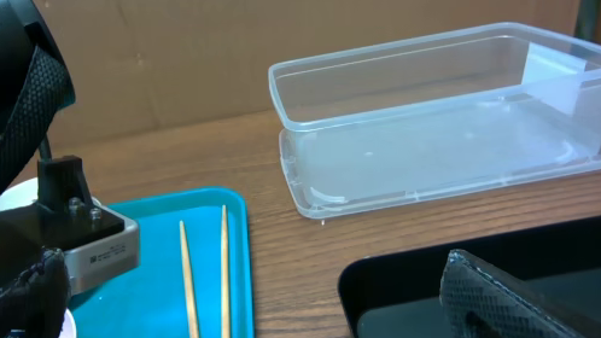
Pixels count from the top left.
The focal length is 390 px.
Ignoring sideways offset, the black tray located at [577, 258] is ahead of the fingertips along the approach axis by 0.141 m.
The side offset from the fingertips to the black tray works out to 0.229 m right.
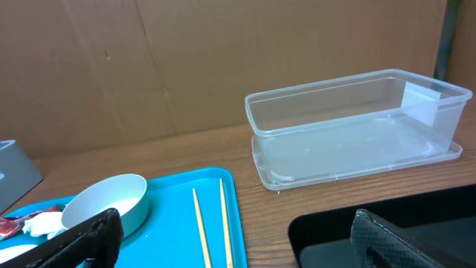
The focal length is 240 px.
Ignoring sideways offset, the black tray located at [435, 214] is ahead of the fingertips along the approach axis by 0.141 m.
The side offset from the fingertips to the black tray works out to 0.229 m right.
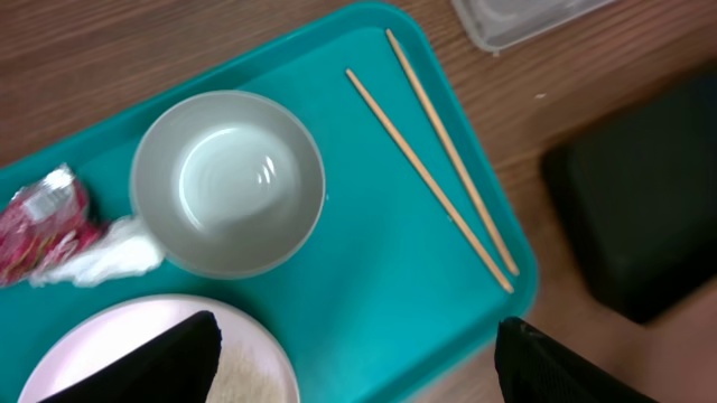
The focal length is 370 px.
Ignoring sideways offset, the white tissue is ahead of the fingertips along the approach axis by 0.125 m.
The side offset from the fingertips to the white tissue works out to 0.151 m left.
